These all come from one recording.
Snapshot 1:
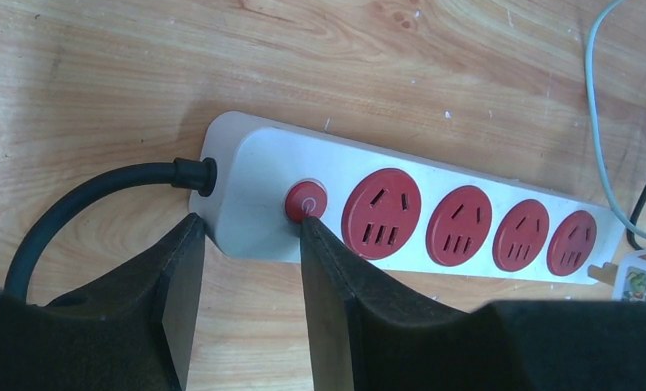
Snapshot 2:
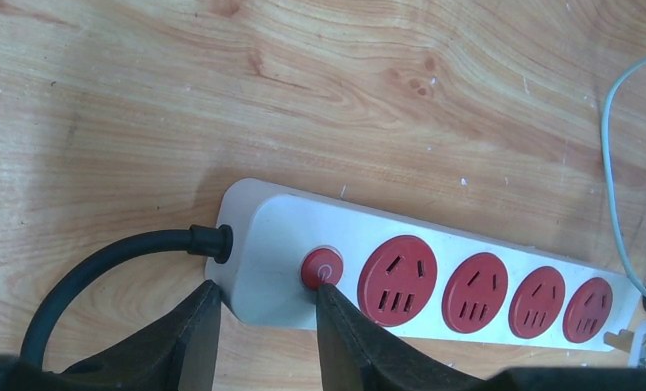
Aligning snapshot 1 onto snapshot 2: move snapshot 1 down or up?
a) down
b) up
a
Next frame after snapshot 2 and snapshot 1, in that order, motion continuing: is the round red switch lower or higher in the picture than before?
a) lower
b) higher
b
